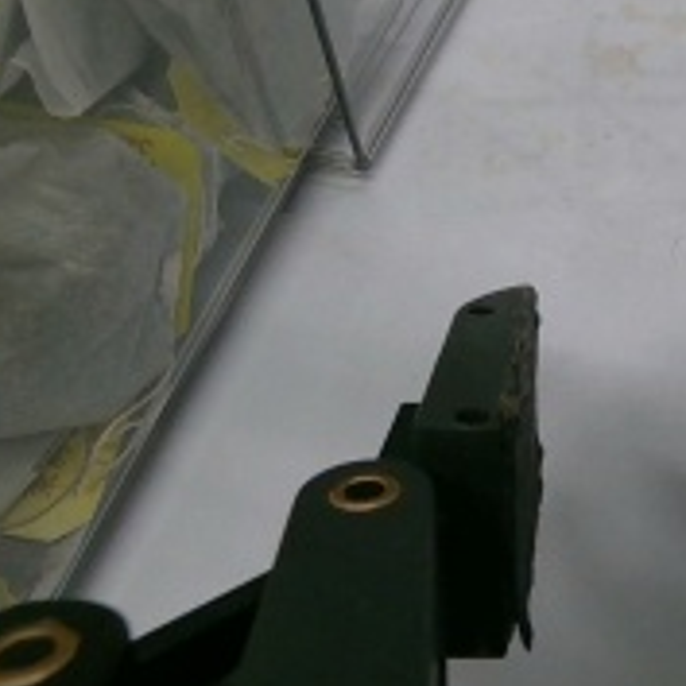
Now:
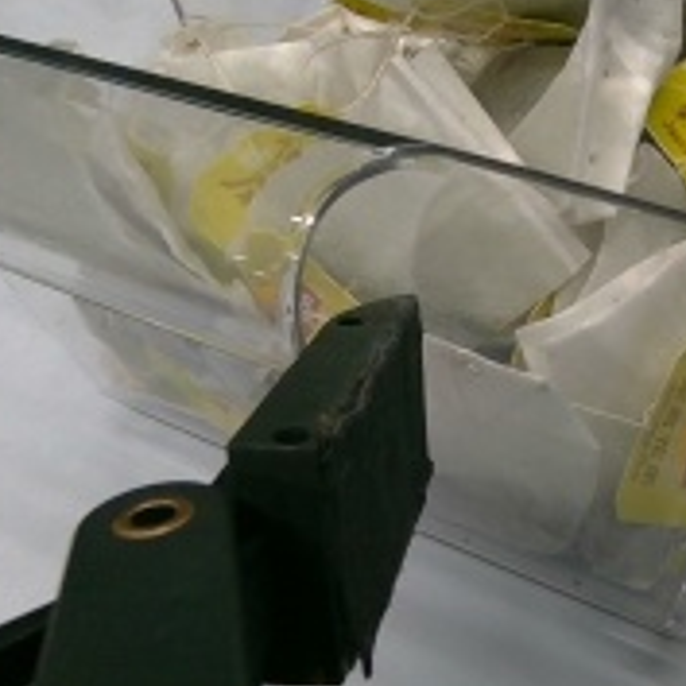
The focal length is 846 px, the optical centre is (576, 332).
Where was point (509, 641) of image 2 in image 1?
out of view
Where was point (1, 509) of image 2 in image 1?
out of view
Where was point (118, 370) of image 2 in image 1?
out of view
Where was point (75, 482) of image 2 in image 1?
out of view
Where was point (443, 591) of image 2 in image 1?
out of view
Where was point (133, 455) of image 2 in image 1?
out of view
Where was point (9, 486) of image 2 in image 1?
out of view
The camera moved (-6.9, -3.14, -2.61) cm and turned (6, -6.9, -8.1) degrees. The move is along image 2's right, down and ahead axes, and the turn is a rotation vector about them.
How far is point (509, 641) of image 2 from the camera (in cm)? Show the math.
Match in image 1: out of view, so can't triangulate
Estimated depth ≈ 15.6 cm
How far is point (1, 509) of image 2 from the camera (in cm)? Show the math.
Match in image 1: out of view, so can't triangulate
Estimated depth ≈ 17.8 cm
